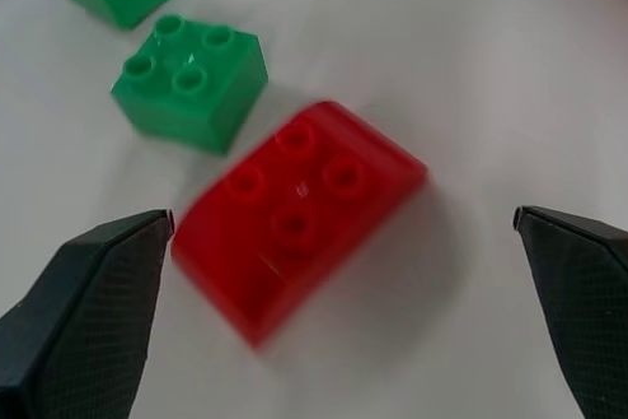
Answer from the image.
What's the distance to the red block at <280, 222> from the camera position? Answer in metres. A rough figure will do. 0.12 m
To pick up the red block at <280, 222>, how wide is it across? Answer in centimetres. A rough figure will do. 3 cm
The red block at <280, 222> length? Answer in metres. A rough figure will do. 0.06 m
